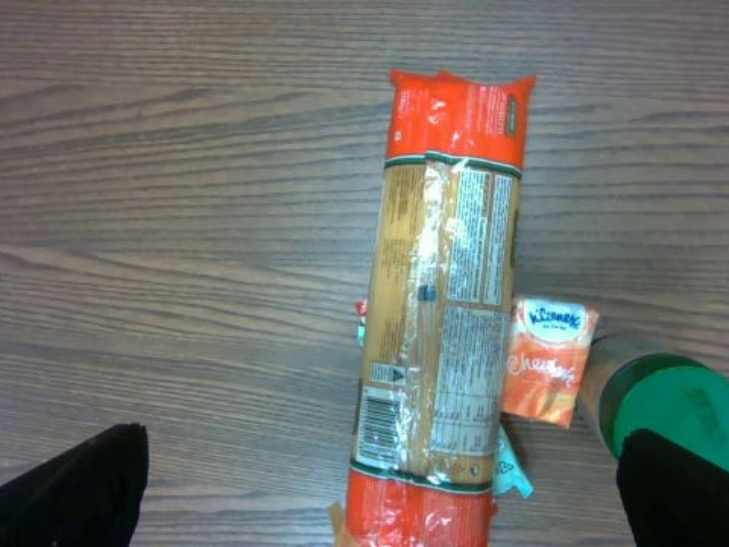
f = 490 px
<question>Need the closer of the wooden table at x=132, y=198 and the surface at x=456, y=319 to the camera.</question>
<answer>surface at x=456, y=319</answer>
<question>Which is further off, the green lid at x=679, y=418 or the small orange packet at x=545, y=365?</question>
<answer>small orange packet</answer>
<question>I'd like to know the distance between the small orange packet at x=545, y=365 and the surface at x=623, y=143. [m] Digits only.</question>
<answer>0.15</answer>
<question>Which is the more distant of the surface at x=5, y=444 and the surface at x=624, y=25?</question>
<answer>surface at x=5, y=444</answer>
